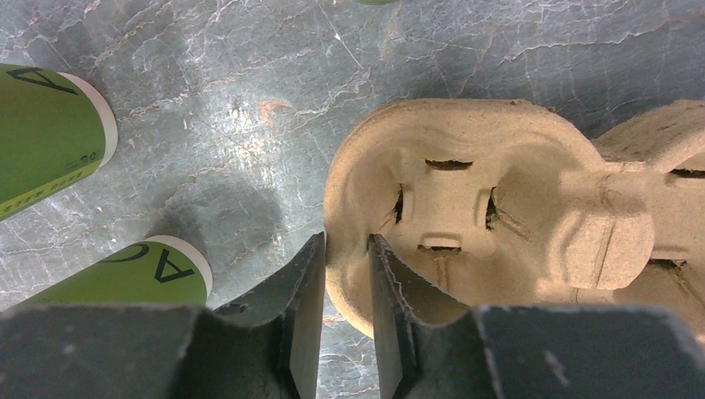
Where along the depth axis is the pulp carrier at 465,208, counting from the camera? Reply in plain English.
Answer: The depth is 18.2 cm.
Please report the distance between the lens and point 155,102. Reply in plain English.
Answer: 21.3 cm or so.
How much distance lies between point 653,103 and the pulp carrier at 465,208, point to point? Reply in plain English.
Answer: About 11.2 cm.
